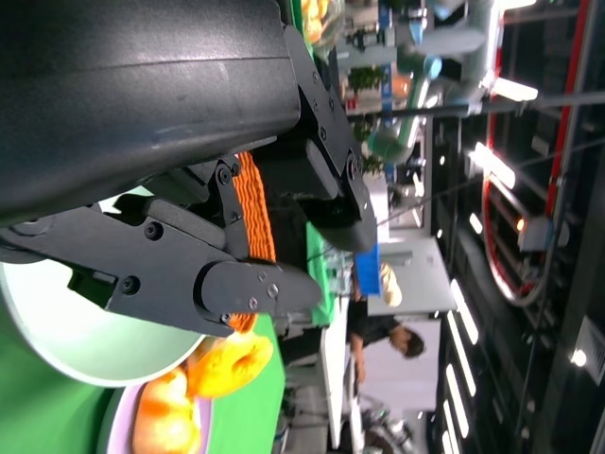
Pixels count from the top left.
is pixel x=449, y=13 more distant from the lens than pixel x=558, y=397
No
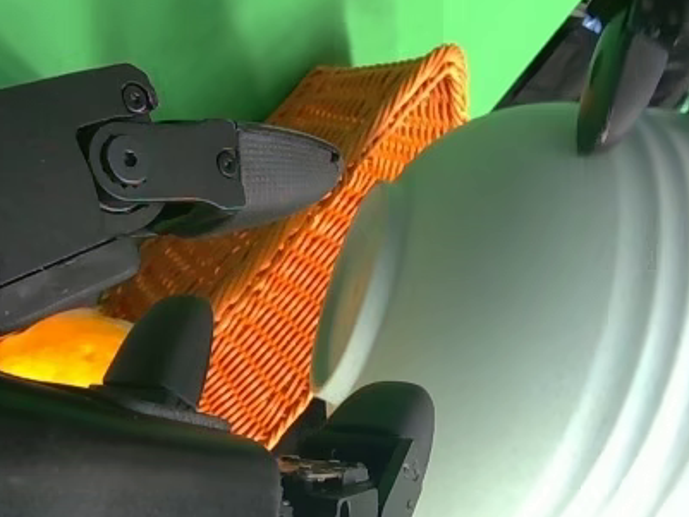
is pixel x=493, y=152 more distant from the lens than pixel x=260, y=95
No
